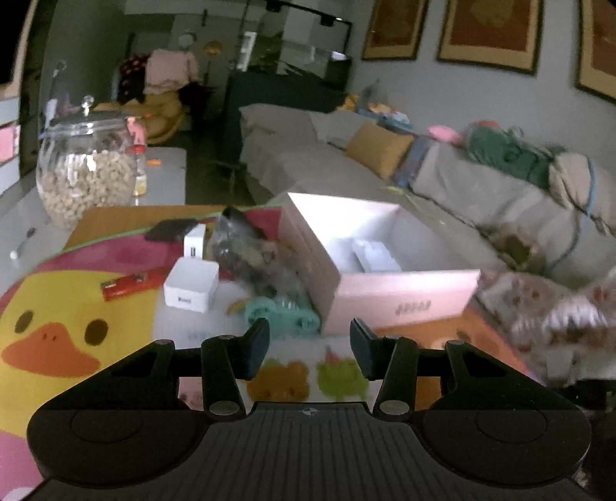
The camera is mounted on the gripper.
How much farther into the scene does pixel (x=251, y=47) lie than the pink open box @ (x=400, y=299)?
It's 1.677 metres farther away.

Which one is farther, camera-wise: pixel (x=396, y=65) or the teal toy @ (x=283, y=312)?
Pixel (x=396, y=65) is deeper.

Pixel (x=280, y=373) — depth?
Approximately 0.216 metres.

